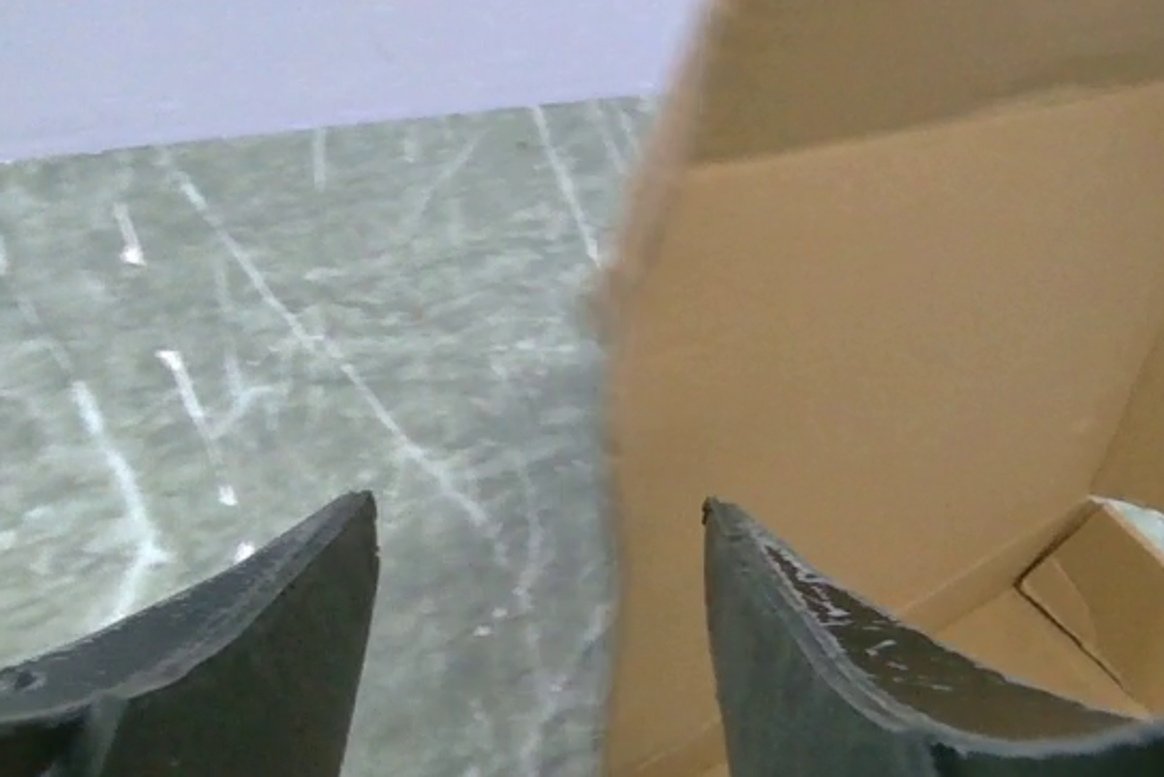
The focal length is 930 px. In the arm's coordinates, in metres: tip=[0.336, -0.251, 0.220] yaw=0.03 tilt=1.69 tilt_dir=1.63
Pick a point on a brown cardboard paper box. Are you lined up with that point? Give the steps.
Brown cardboard paper box: pixel (998, 294)
Where the gripper would land, going straight down: below the image
Gap right in the image ≈ 0.128 m
Gap up in the image ≈ 0.113 m
Image right, in the arm's axes = (cos(yaw), sin(yaw)) = (cos(0.03), sin(0.03)) = (1.000, 0.030)
Image up, in the arm's axes = (-sin(yaw), cos(yaw)) = (-0.030, 1.000)
Move = gap right * image right + gap up * image up = 0.128 * (1.000, 0.030) + 0.113 * (-0.030, 1.000) = (0.125, 0.117) m
Target = tip + move = (0.336, -0.251) + (0.125, 0.117) = (0.461, -0.134) m
Distance to move = sqrt(0.125^2 + 0.117^2) = 0.171 m
Lined up (within 0.02 m)? 0.171 >= 0.02, so no
